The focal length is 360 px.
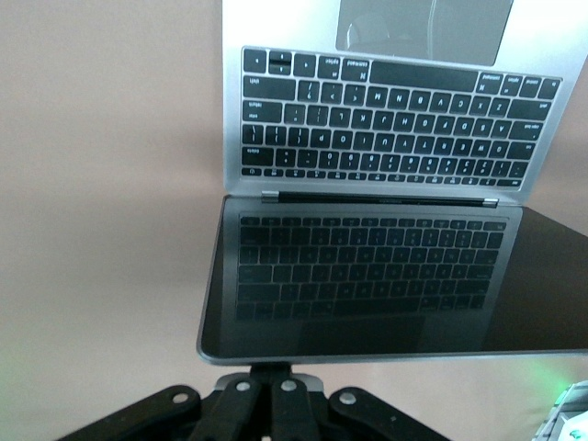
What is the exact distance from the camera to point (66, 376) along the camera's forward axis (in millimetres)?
385

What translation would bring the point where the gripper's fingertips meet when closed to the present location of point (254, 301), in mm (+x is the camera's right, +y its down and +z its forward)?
(-11, -24, 12)

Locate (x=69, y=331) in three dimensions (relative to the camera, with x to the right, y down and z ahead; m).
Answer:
(-0.231, 0.108, 0.358)

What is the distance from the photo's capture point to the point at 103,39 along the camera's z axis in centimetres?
24.9

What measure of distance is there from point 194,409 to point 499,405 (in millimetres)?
573

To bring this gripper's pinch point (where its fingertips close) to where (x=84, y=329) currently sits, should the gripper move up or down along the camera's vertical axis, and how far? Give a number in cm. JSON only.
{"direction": "down", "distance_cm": 4.5}

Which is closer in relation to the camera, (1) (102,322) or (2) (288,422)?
(2) (288,422)

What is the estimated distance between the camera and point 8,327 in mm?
347

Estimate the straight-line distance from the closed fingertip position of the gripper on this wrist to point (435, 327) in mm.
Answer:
79

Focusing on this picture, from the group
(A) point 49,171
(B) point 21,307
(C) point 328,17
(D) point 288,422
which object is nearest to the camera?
(D) point 288,422

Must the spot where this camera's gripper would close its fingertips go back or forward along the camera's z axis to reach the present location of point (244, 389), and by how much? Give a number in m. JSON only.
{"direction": "back", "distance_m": 0.049}

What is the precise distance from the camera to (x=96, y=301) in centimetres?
34.7

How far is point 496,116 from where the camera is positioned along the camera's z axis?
311 mm

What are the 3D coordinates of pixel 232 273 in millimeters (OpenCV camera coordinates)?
(-36, 27, 199)

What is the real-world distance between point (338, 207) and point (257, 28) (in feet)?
0.504

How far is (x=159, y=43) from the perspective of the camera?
256mm

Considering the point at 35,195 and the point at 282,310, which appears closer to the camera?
the point at 282,310

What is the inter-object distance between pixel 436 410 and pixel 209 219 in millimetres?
430

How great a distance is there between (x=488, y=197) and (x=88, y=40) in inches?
14.36

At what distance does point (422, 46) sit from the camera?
0.276 metres

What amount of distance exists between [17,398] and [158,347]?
16.8 centimetres

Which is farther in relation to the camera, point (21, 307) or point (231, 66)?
point (21, 307)

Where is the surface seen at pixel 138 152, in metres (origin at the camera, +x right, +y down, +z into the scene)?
(-0.129, -0.058, 0.288)

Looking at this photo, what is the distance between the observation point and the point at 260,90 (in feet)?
0.903

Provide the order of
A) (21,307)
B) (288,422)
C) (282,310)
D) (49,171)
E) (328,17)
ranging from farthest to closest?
(21,307), (49,171), (328,17), (282,310), (288,422)

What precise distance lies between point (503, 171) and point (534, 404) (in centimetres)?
41.5

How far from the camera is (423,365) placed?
0.456m
